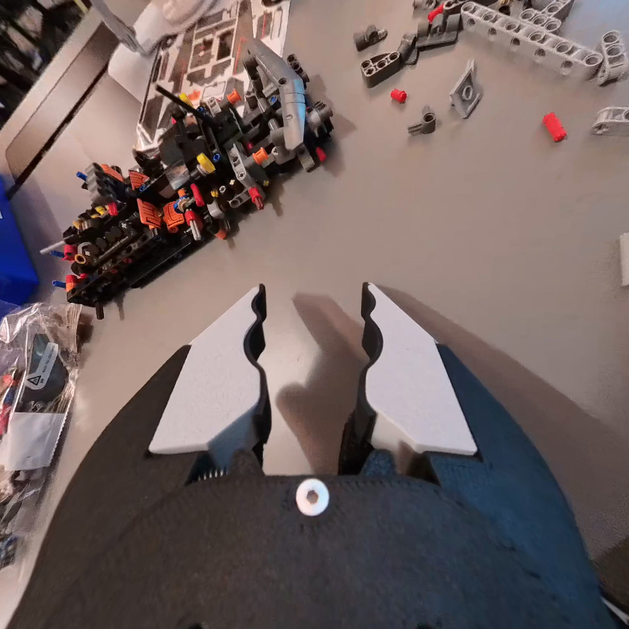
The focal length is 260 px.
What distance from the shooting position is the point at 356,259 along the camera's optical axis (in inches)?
6.29

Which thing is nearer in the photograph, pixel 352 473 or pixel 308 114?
pixel 352 473

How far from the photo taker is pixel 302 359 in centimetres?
15.8

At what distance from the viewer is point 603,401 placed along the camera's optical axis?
107 millimetres

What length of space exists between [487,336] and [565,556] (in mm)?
96

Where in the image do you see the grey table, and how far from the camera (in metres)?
[425, 245], 0.147 metres

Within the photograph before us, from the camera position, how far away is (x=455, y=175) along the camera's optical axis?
0.488ft

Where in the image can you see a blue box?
(13, 255)

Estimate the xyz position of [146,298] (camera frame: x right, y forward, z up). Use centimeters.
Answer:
(-13.9, 21.8, 1.3)

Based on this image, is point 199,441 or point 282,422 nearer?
point 199,441

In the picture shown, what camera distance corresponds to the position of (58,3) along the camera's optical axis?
2.241 meters

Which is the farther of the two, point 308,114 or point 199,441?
point 308,114

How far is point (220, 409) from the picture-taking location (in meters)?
0.070

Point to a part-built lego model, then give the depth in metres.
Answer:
[190,190], 0.186 metres

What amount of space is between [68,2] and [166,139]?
3.793 meters

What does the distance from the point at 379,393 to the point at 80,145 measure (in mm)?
445

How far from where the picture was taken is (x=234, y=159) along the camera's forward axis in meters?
0.178

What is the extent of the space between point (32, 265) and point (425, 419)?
419mm

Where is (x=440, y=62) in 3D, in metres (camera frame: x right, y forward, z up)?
(0.080, 0.167, 0.159)

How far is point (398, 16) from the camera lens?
7.30 inches
